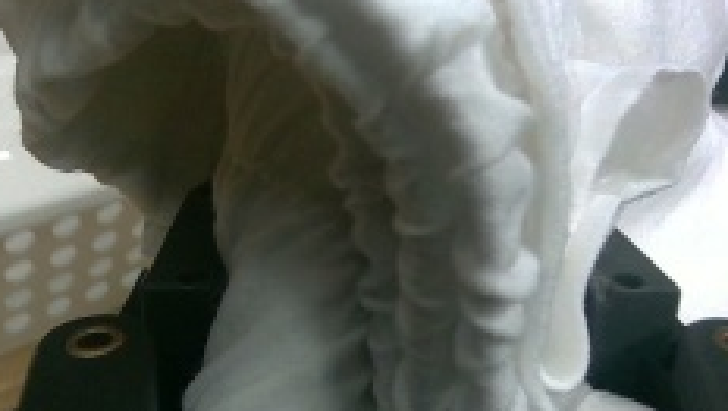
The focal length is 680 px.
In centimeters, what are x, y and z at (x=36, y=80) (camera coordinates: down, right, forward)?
(-1.6, -4.3, 8.6)

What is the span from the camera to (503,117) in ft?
0.20

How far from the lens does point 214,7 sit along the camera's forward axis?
6.8 cm

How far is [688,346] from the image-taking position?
7.5cm

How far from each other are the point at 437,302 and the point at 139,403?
3.0 centimetres

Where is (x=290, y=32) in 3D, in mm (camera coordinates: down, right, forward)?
(-16, -7, 63)

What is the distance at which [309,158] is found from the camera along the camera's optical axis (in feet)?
0.26

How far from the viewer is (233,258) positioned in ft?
0.27

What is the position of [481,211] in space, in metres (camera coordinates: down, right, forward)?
(0.001, 0.010, 0.062)

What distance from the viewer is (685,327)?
78mm

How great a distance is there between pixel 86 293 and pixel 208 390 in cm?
19.0

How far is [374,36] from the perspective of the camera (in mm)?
60

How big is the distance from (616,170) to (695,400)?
3.0 cm

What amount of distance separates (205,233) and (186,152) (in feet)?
0.06

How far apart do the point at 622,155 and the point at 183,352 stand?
5.9cm

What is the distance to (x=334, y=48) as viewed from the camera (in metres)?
0.06

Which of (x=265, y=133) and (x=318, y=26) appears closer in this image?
(x=318, y=26)

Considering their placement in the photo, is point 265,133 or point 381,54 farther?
point 265,133

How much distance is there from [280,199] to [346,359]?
2.1 cm

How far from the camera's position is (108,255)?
233mm
